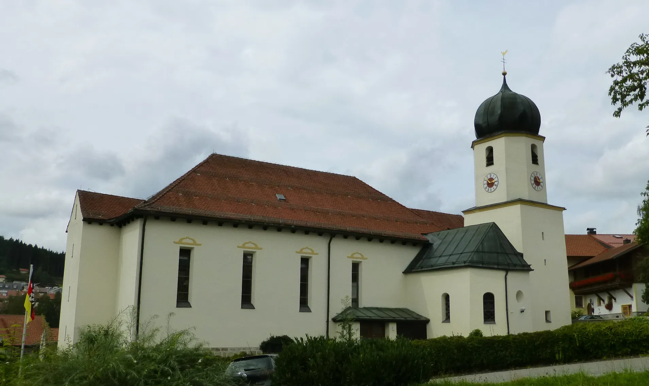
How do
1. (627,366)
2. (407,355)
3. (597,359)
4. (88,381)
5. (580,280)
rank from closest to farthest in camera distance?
1. (88,381)
2. (407,355)
3. (627,366)
4. (597,359)
5. (580,280)

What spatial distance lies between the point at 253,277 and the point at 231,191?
12.8 ft

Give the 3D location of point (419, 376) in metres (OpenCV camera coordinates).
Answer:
(2.00, 3.84, 12.45)

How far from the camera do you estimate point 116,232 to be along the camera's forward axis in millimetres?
24891

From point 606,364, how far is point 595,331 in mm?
2462

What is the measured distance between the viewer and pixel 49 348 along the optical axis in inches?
390

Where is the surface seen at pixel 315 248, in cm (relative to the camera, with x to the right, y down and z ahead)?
(-41, 243, 2588)

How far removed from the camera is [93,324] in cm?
2342

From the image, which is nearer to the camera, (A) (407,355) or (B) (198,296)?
(A) (407,355)

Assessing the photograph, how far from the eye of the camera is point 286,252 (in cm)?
2508

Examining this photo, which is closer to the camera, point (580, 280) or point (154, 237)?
point (154, 237)

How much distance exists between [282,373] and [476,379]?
5567 mm

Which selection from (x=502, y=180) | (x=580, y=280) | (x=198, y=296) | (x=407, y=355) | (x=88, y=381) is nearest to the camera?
(x=88, y=381)

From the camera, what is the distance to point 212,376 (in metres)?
9.88

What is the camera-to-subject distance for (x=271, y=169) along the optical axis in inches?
1135

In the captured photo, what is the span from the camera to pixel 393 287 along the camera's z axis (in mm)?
28047

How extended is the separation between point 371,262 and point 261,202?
5.95 m

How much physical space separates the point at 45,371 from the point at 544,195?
2505 centimetres

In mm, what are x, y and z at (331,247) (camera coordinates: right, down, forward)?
(325, 2425, 26422)

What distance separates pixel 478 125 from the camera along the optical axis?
30.1m

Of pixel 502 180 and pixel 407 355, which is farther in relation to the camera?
pixel 502 180

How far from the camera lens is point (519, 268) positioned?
2583 cm

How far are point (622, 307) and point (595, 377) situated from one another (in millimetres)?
38305
